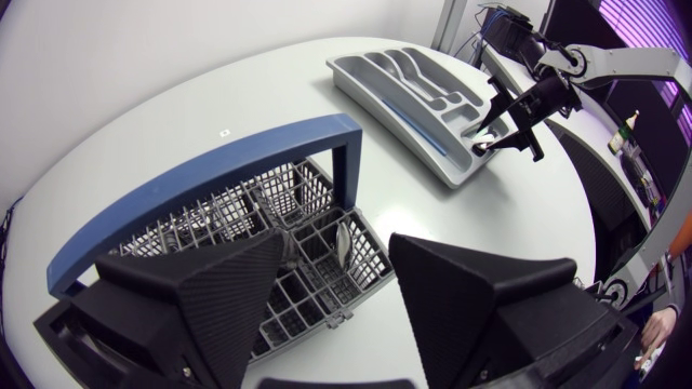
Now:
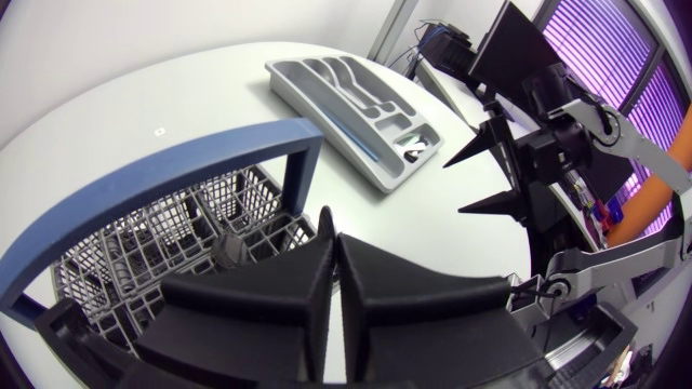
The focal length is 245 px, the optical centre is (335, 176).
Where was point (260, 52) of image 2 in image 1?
[322, 49]
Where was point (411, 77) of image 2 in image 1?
[477, 65]
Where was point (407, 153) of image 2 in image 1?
[475, 146]
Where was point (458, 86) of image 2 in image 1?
[524, 72]
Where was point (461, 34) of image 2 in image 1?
[521, 16]
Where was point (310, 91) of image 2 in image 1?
[375, 85]
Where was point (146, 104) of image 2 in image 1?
[210, 107]
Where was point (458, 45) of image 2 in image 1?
[520, 29]
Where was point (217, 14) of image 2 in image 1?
[272, 16]
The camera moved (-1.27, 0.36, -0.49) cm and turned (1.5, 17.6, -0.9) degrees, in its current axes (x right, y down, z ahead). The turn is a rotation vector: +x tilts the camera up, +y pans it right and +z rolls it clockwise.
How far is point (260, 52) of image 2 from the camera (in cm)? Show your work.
Match in image 1: (322, 49)
Lens distortion: too large to triangulate
Depth by eye ≈ 60.1 cm
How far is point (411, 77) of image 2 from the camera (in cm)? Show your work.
Match in image 1: (477, 65)
Lens distortion: too large to triangulate
Depth by eye ≈ 136.6 cm
